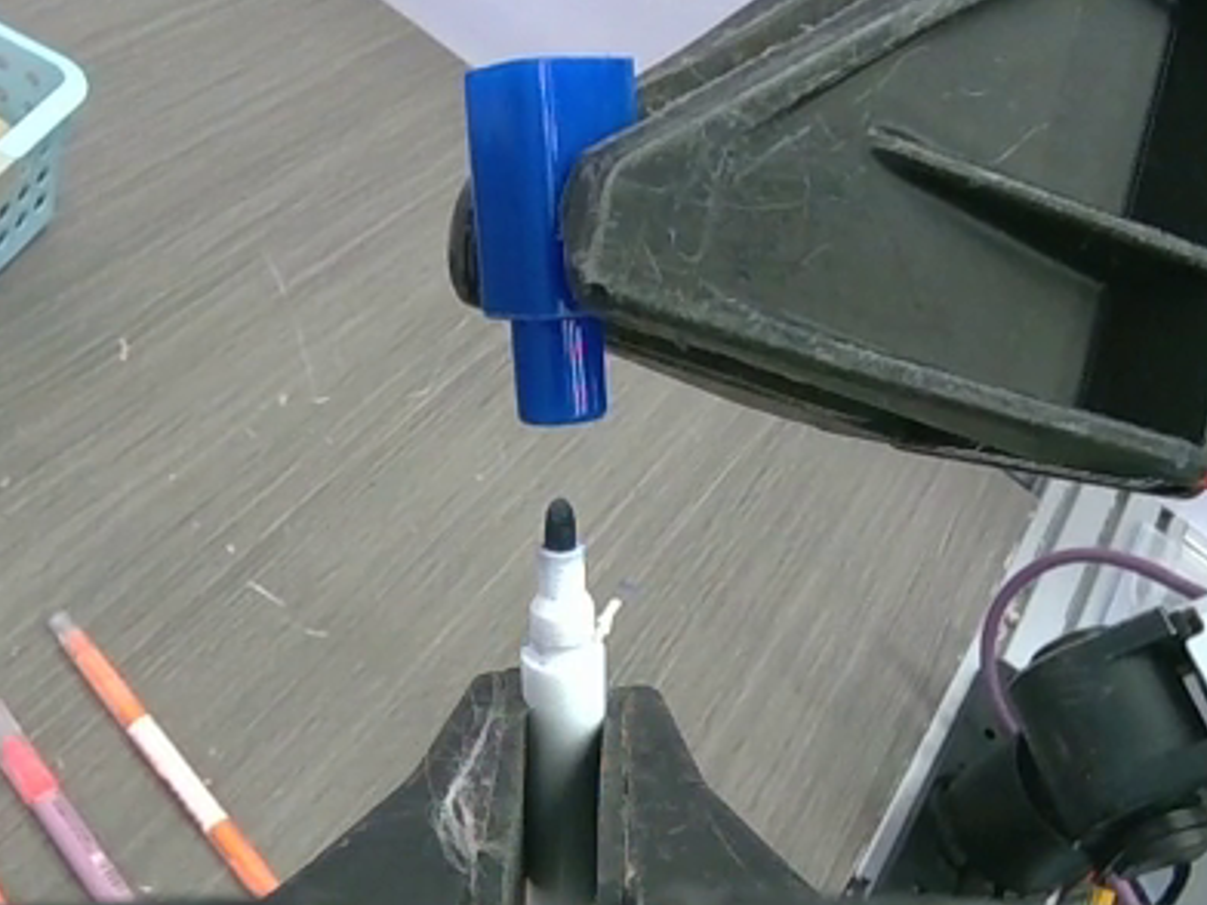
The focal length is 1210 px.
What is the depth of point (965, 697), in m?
0.60
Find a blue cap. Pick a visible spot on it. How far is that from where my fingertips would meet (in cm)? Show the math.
Where the fingertips would meet: pixel (546, 700), depth ≈ 14.9 cm
Blue cap: pixel (540, 112), depth ≈ 10.6 cm
Forward = object depth - fingertip depth = 10.6 - 14.9 = -4.3 cm
Right of the fingertips ≈ 0.0 cm
Down from the fingertips ≈ -5.7 cm
Total distance = √(forward² + right² + down²) = √((-4.3)² + 0.0² + (-5.7)²) = 7.1 cm
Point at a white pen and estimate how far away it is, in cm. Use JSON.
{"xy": [568, 647], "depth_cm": 12.4}
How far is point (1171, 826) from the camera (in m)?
0.43
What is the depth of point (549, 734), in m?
0.12
